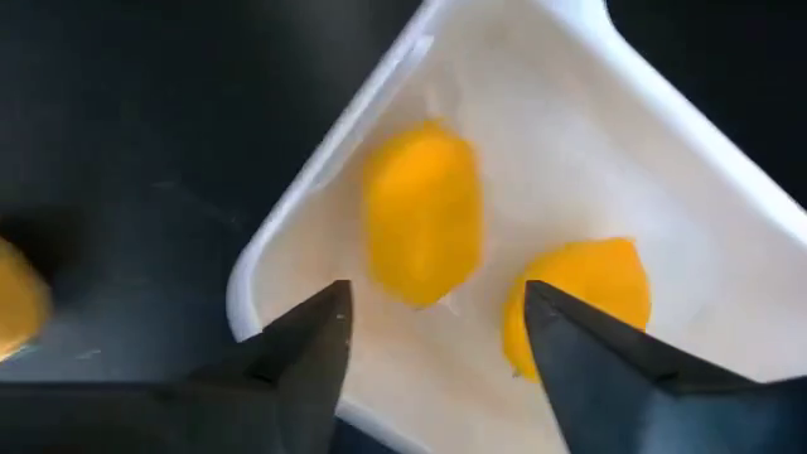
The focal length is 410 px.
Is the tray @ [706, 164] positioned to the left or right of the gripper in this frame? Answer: right
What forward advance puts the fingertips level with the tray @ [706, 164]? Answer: roughly 95 millimeters
